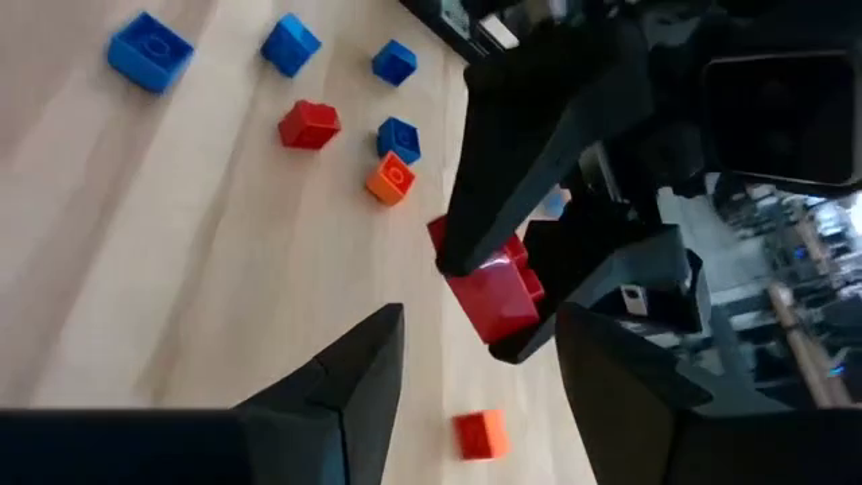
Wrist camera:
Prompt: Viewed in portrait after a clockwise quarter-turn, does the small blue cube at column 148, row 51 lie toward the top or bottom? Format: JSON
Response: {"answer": "top"}

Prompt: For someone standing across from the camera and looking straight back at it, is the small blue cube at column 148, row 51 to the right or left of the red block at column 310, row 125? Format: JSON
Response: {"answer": "right"}

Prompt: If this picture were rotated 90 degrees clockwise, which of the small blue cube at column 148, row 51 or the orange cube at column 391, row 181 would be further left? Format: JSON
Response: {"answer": "the orange cube"}

